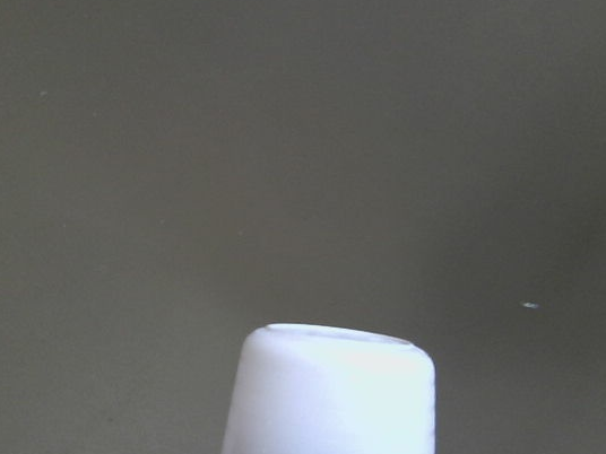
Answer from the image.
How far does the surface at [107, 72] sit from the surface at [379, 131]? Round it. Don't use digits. twelve centimetres
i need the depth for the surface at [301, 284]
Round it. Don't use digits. twenty-six centimetres
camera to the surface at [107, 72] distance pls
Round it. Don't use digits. twenty-one centimetres
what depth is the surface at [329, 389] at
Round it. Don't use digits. ten centimetres
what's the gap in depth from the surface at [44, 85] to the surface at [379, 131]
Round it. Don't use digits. four centimetres
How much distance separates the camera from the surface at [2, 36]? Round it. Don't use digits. nineteen centimetres
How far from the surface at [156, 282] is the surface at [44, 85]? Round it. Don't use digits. ten centimetres
